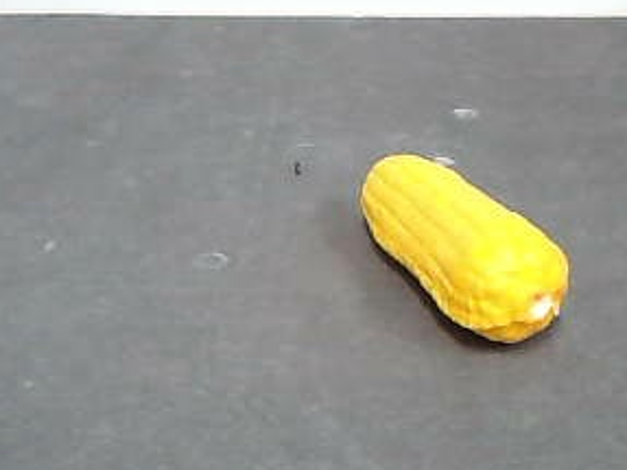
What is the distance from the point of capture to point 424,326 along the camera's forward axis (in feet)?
1.26

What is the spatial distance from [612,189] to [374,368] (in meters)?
0.19

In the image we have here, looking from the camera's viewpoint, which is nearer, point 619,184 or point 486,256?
point 486,256

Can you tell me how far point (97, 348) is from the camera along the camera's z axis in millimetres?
377

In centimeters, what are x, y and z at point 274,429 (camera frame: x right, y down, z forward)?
(-1.3, 6.6, 33.1)

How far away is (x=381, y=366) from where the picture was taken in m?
0.36

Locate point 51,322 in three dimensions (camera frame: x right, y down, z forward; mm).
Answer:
(-103, 35, 393)

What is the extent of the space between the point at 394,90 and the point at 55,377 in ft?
1.08

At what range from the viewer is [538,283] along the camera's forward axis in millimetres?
355

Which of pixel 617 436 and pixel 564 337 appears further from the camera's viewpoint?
pixel 564 337

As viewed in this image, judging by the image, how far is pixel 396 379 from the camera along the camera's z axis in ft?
1.16

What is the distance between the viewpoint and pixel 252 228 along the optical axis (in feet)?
1.51

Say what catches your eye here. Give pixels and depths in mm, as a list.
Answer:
- yellow corn cob [464, 248]: 369 mm

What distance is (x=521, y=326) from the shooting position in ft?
1.17

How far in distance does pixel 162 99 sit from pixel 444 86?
0.17 meters

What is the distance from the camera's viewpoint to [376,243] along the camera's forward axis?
0.44m

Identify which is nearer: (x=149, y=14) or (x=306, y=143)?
(x=306, y=143)
